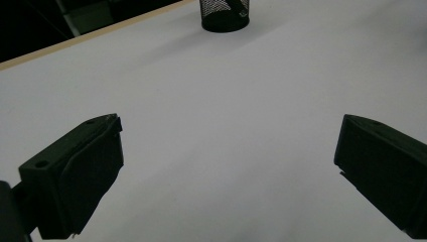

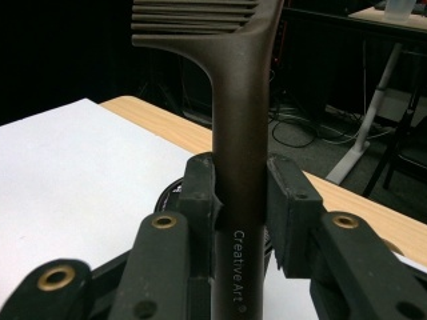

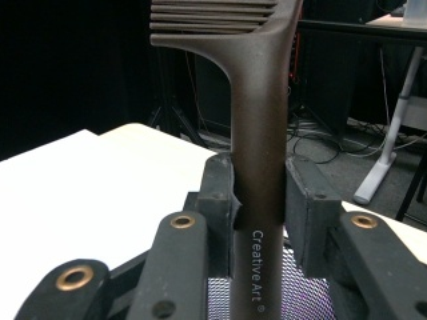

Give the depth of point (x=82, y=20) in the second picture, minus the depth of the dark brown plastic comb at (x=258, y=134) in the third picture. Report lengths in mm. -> 1061 mm
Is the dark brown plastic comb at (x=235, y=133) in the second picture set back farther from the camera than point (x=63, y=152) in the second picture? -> nope
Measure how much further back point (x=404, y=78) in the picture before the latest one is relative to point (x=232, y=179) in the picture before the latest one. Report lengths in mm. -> approximately 1243 mm
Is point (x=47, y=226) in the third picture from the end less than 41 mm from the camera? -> nope
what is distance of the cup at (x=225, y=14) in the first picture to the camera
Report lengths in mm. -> approximately 368 mm
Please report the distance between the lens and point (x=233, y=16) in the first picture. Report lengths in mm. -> approximately 367 mm
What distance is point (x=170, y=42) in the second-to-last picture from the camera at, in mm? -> approximately 75 mm
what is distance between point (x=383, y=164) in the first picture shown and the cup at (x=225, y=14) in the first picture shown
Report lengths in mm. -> approximately 356 mm
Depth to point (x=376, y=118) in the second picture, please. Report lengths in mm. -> approximately 1431 mm
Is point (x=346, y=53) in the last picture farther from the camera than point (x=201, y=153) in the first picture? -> yep
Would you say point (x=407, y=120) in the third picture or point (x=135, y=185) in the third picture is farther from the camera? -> point (x=407, y=120) in the third picture
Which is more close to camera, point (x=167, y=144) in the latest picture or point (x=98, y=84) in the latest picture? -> point (x=167, y=144) in the latest picture
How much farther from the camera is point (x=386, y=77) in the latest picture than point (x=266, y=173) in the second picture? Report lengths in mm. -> 1346 mm
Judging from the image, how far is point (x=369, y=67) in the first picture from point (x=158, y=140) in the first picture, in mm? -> approximately 255 mm
